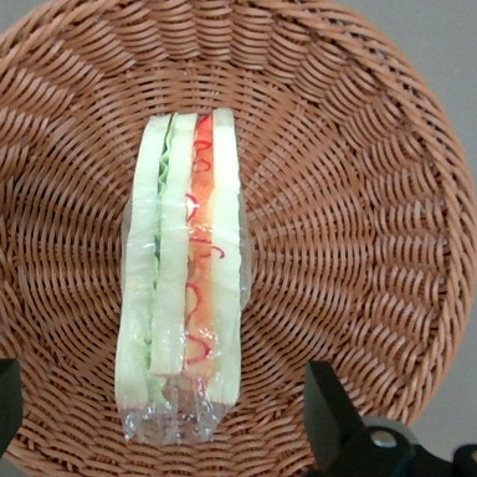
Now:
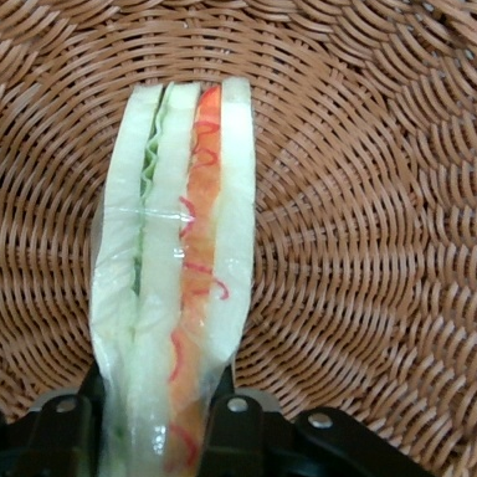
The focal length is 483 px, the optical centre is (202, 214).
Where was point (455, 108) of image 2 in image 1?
[385, 132]
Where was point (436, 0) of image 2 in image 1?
[362, 58]
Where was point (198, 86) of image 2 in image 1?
[195, 115]
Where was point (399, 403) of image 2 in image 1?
[357, 363]
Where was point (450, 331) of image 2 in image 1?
[393, 303]
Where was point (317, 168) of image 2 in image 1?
[286, 178]
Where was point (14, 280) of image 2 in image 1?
[52, 270]
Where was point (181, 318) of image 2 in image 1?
[193, 273]
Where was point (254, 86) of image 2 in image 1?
[237, 117]
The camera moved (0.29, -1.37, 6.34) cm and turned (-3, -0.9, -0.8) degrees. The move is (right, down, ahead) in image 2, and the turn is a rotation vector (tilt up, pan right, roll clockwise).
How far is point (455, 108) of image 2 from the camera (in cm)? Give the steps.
Same point in image 1: (385, 132)
Lens distortion: small
Corrected for the turn = (385, 132) rotated by (3, 0.9, 0.8) degrees = (397, 108)
Parallax in x = 397 − 455 = -58 px
Pixels from centre = 397 − 202 = 195 px
Depth = (focal length × move right − pixels from centre × move ahead) / parallax = (483 × 0.29 − 195 × 6.34) / (-58) = (140.07 − 1236.3) / (-58) = -1096.23 / (-58) = 18.9 cm
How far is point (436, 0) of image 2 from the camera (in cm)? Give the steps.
Same point in image 1: (362, 58)
Lens distortion: small
Corrected for the turn = (362, 58) rotated by (3, 0.9, 0.8) degrees = (376, 31)
Parallax in x = 376 − 436 = -60 px
Pixels from centre = 376 − 202 = 174 px
Depth = (focal length × move right − pixels from centre × move ahead) / parallax = (483 × 0.29 − 174 × 6.34) / (-60) = (140.07 − 1103.16) / (-60) = -963.09 / (-60) = 16.1 cm
